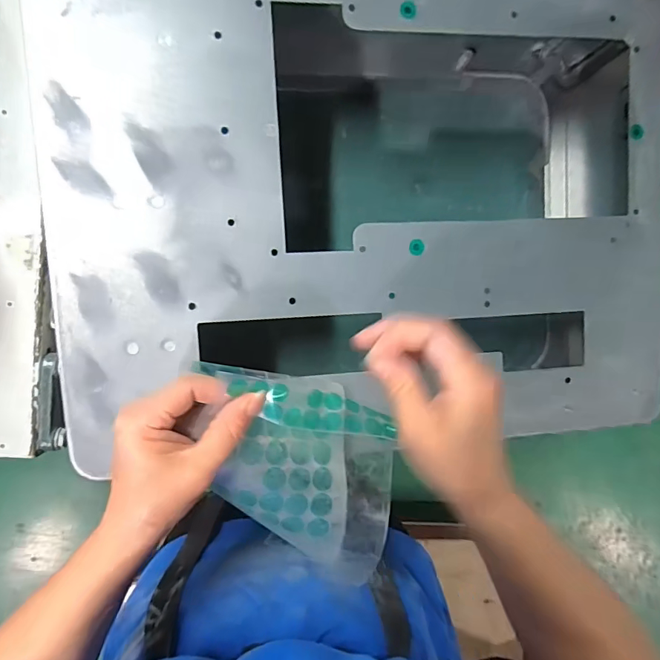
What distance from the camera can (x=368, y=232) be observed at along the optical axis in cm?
32.4

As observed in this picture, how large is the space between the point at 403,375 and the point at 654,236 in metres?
0.254

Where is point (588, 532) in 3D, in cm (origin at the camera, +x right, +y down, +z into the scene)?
(78.4, 62.7, 137.8)

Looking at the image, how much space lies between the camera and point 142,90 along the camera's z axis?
293 millimetres

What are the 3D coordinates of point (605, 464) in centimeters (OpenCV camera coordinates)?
(92.1, 46.1, 153.4)

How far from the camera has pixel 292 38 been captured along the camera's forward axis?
40.6 cm

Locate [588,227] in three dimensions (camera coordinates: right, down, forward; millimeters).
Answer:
(196, -76, 359)

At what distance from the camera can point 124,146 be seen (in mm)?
291

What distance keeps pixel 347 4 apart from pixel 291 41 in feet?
0.339

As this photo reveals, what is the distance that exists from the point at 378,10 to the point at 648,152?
233mm

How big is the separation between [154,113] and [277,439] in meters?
0.225

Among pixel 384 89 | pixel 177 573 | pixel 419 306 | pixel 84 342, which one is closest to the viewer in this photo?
pixel 84 342

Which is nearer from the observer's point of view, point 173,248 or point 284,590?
point 173,248

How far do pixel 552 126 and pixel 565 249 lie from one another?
19.6 cm

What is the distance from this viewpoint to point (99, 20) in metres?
0.286

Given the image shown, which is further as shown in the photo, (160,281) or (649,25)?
(649,25)

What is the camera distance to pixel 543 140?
47.4cm

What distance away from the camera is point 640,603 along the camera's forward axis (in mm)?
1411

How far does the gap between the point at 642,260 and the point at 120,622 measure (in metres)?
0.546

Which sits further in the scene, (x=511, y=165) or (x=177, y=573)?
(x=511, y=165)

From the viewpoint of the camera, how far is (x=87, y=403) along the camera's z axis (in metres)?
0.287

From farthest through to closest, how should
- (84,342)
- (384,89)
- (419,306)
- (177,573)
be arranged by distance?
1. (384,89)
2. (177,573)
3. (419,306)
4. (84,342)

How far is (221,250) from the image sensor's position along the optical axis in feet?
0.990
